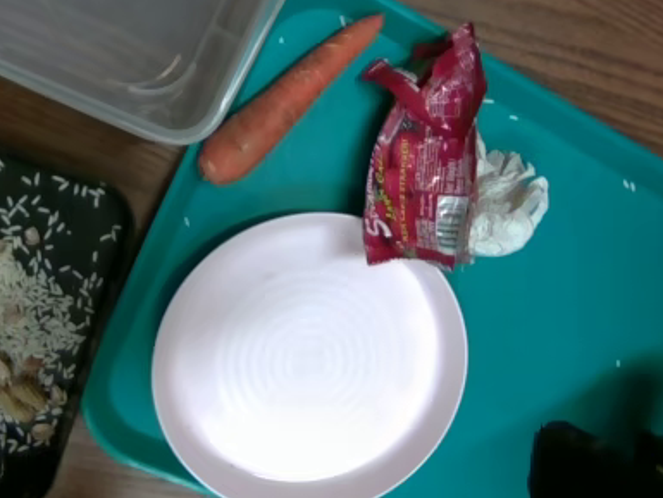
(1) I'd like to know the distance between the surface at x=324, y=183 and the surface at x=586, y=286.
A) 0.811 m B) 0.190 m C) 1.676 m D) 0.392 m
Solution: B
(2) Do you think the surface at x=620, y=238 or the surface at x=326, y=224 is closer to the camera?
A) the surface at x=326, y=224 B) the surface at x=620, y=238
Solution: A
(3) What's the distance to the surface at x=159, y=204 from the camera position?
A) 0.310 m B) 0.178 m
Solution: A
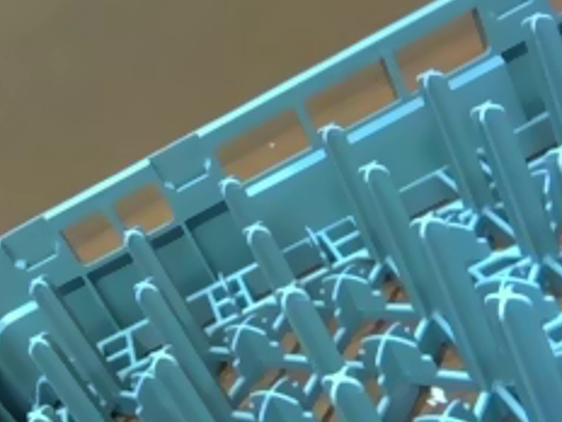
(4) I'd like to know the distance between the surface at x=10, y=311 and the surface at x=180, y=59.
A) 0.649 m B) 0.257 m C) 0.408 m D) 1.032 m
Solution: B
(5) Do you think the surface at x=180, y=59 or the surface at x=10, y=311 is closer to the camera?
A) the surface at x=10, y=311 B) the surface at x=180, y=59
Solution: A
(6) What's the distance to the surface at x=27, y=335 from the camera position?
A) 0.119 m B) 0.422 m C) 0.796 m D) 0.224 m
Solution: B
